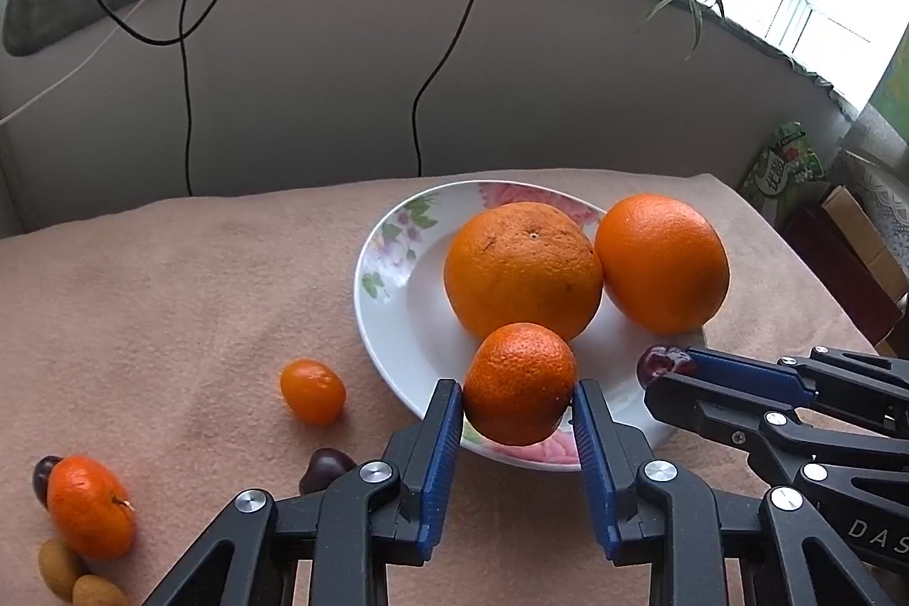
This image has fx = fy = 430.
The real width of the tangerine seen at (520,379) is roughly 3.0 centimetres.
From the viewpoint of this photo, the dark plum seen at (328,463) is 13.0 centimetres away.
From the camera's viewpoint, the farther of the tangerine seen at (520,379) and the floral plate is the floral plate.
